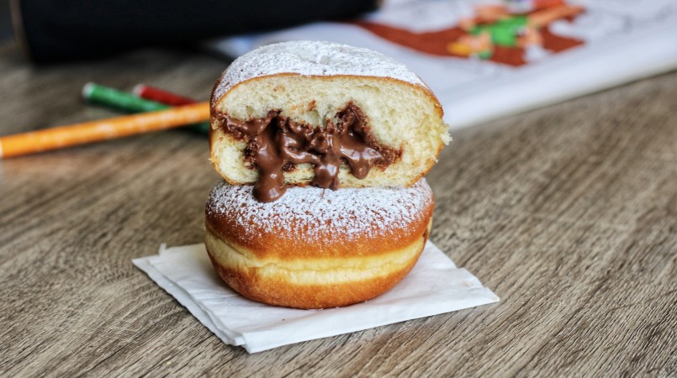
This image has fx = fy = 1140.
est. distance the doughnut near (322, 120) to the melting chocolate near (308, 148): 12 millimeters.
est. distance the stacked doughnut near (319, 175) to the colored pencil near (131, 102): 237 millimeters.
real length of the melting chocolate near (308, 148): 65 millimeters.
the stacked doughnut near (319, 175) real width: 97 millimeters.
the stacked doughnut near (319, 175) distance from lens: 425 millimeters.
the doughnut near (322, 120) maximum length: 87 millimeters.
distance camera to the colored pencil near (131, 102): 632 millimeters.
